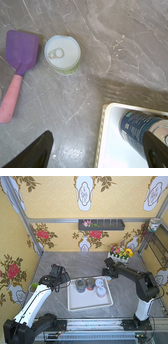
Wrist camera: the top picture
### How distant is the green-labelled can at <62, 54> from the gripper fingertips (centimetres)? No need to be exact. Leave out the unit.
18

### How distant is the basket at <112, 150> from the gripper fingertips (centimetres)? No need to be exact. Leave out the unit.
21

